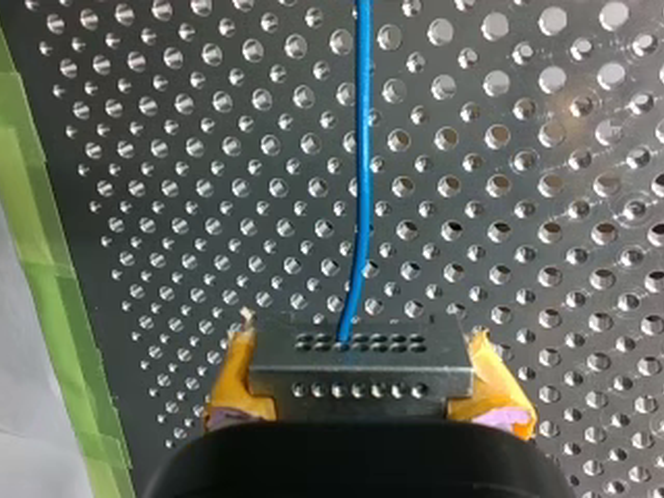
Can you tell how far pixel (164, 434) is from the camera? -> Close to 40.0 centimeters.
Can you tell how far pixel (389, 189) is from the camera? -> Close to 27.1 centimeters.
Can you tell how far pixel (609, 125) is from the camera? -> Close to 22.9 centimeters.
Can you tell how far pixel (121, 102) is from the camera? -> Close to 30.3 centimeters.
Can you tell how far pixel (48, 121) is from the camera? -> Close to 32.5 centimeters.
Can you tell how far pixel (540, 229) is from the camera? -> Close to 25.4 centimeters.
